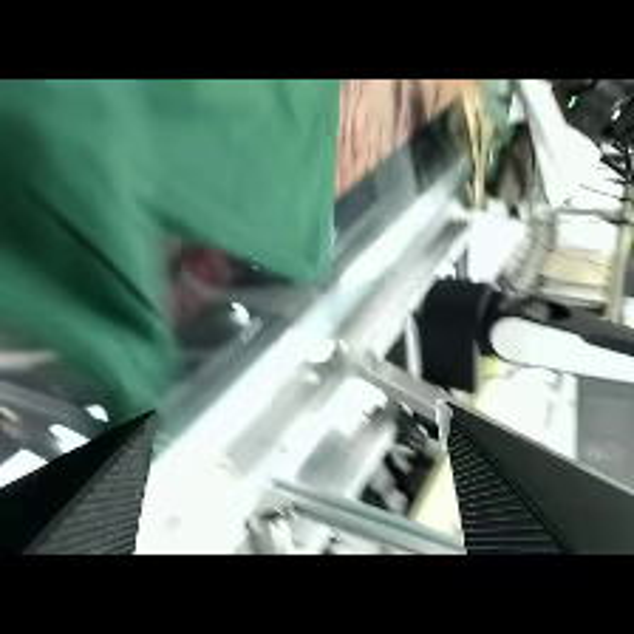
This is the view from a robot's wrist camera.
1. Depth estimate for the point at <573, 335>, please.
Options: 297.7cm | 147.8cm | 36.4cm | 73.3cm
73.3cm
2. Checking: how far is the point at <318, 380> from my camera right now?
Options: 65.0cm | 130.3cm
65.0cm
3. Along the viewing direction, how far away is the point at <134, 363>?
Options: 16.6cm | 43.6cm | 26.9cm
43.6cm
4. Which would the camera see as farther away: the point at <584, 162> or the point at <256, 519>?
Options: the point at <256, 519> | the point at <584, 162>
the point at <584, 162>
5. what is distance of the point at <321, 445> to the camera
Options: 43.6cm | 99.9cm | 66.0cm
66.0cm
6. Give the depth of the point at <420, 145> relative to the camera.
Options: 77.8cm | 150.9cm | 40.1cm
77.8cm
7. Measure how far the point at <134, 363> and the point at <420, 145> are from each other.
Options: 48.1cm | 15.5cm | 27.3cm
48.1cm
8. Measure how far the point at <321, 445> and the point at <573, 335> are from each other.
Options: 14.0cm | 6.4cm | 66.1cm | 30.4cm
30.4cm
